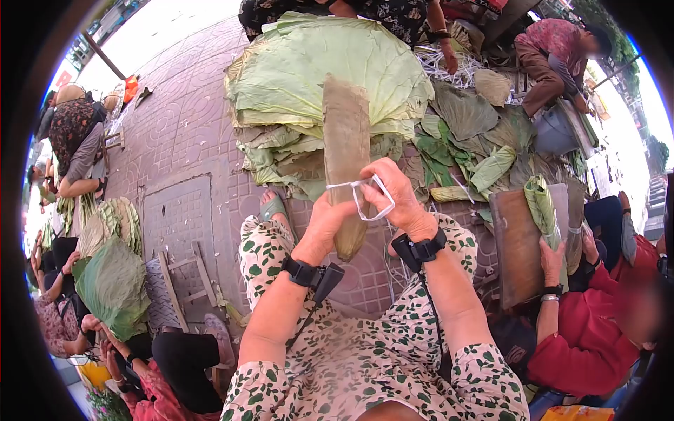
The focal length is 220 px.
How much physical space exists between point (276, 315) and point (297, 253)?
10.6 cm

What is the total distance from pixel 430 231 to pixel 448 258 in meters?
0.06

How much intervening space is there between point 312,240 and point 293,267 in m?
0.05

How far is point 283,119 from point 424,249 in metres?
0.41

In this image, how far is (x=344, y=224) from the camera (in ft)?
1.16

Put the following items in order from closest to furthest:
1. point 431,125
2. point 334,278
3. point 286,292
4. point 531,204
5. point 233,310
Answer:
point 286,292
point 334,278
point 531,204
point 233,310
point 431,125

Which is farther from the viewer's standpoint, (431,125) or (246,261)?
(431,125)

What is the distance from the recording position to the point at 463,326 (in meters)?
0.28

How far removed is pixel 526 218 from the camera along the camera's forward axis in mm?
504

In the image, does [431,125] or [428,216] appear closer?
[428,216]

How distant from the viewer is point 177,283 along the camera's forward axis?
2.279ft

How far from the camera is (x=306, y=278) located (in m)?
0.32

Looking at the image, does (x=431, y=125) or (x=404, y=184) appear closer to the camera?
(x=404, y=184)

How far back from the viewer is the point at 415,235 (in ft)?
1.08

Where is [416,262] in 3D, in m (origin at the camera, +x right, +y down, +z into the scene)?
(0.112, 0.074, 0.366)

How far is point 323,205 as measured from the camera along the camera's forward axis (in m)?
0.35

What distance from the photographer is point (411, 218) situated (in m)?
0.32

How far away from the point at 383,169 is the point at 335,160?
79 mm

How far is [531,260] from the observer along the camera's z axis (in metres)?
0.49

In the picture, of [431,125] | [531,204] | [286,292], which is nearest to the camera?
[286,292]

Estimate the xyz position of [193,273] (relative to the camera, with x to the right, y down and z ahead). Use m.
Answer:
(-0.675, 0.227, 0.716)

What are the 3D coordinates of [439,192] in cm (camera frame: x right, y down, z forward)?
(33.2, -10.6, 78.2)

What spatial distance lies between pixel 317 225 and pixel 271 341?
0.20m
